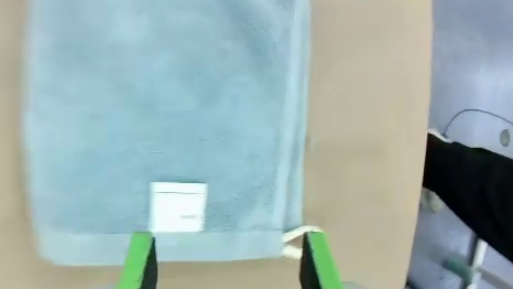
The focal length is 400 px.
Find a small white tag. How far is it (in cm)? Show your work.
Position in the image: (176, 202)
Endpoints: (151, 207), (205, 207)
Size in pixels = 205 - 151 = 54 px
Actual size ≈ 3.4 cm
Depth = focal length · actual size / size in pixels = 400 · 3.4 / 54 = 25.2 cm
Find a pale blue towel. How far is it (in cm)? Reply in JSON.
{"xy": [166, 68], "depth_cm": 23.1}
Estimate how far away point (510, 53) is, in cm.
135.7
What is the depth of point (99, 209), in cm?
23.9
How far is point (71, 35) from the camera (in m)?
0.215
